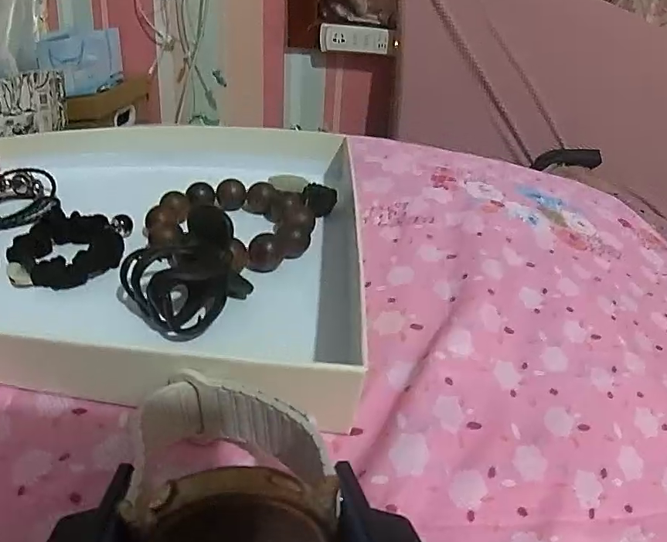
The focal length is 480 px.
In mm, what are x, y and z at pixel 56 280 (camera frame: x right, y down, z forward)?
(-139, 1, 213)

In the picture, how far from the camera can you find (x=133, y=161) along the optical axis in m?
0.347

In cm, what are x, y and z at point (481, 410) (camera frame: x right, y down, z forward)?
(6.1, 5.3, 17.9)

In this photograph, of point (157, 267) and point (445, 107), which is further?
point (445, 107)

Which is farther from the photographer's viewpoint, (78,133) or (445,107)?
(445,107)

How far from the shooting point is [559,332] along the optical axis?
22.5cm

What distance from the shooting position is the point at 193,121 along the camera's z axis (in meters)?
1.015

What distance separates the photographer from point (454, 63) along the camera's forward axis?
87.7 cm

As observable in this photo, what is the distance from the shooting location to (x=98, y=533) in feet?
0.236

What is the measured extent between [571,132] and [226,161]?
87.4 cm

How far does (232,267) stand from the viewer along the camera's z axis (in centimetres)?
20.7

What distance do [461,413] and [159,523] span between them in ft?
0.424

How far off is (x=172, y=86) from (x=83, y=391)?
1.002 m

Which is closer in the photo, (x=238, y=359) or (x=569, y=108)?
(x=238, y=359)

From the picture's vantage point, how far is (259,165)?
354 mm

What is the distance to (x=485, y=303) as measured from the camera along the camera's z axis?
234 millimetres

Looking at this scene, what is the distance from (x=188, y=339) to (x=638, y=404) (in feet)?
0.705

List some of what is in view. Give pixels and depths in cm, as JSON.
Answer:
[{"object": "shallow white cardboard tray", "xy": [74, 358], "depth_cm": 14.6}]
